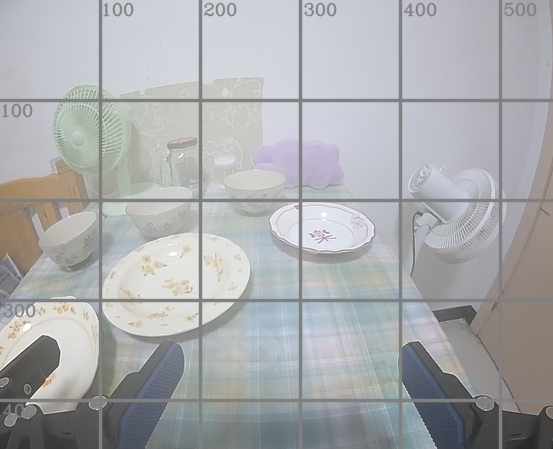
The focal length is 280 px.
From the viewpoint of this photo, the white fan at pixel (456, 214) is sixty-two centimetres away.
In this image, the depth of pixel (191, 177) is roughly sixty-two centimetres.
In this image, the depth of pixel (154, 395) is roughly seven centimetres.
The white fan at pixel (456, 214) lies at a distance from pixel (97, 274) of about eighty-one centimetres.
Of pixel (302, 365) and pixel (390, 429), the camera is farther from pixel (302, 365).
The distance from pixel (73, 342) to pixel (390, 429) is thirty-seven centimetres.
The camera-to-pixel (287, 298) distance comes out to thirty-five centimetres.
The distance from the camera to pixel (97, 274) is thirty-nine centimetres.
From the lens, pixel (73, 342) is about twenty-six centimetres away.
